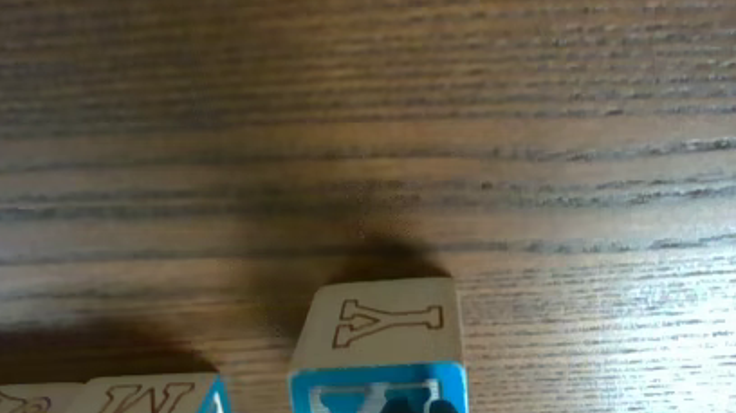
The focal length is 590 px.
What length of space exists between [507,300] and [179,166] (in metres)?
0.074

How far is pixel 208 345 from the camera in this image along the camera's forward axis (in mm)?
135

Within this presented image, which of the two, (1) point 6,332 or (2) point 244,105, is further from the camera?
(1) point 6,332

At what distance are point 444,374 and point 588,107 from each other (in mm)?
57

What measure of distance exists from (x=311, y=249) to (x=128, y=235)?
0.039 m

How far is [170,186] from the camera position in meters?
0.123

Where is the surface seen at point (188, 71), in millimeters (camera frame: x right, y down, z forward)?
(-34, -26, 114)

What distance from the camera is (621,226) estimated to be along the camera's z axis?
0.383 ft

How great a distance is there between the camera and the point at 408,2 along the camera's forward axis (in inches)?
4.19

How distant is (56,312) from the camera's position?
5.35 inches

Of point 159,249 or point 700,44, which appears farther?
point 159,249

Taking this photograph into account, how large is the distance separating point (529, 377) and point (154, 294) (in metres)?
0.086

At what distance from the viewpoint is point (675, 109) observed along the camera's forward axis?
108 millimetres

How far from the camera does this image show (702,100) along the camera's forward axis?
0.350ft

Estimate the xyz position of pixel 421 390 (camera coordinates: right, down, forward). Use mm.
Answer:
(9, 30, 93)

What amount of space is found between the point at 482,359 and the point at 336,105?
0.065 meters

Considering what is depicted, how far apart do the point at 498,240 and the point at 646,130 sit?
36 mm

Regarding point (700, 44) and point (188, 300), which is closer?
point (700, 44)

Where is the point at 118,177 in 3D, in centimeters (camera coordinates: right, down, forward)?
(-5.0, -0.6, 12.3)

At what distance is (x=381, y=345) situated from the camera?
0.099 m

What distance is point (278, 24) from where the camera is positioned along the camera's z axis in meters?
0.110
